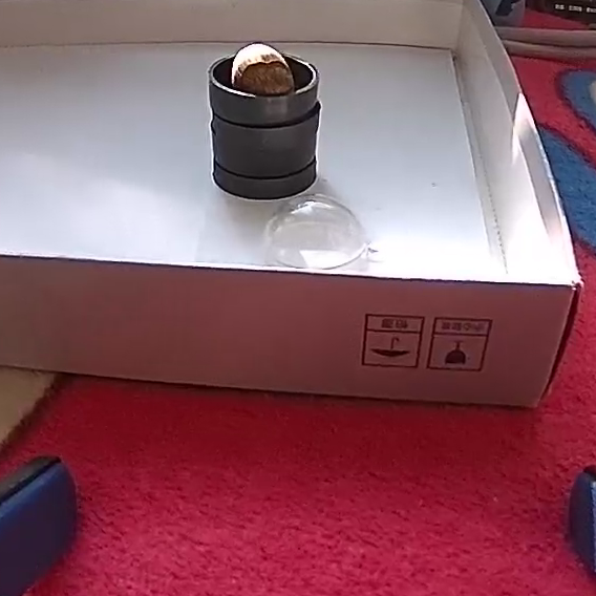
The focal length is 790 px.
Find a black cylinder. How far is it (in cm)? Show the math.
Pixel: (260, 133)
Edges: (211, 128), (317, 128)
Size in pixels = 317 - 211 = 106 px
Real size ≈ 3.2 cm
Depth = focal length × real size / size in pixels = 790 × 3.2 / 106 = 23.8 cm
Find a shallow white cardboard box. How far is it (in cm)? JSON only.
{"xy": [103, 265], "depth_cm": 15.5}
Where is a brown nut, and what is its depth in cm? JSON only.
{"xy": [260, 71], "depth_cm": 22.2}
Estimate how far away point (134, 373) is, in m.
0.17
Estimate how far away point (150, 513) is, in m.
0.15
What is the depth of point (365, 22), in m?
0.34
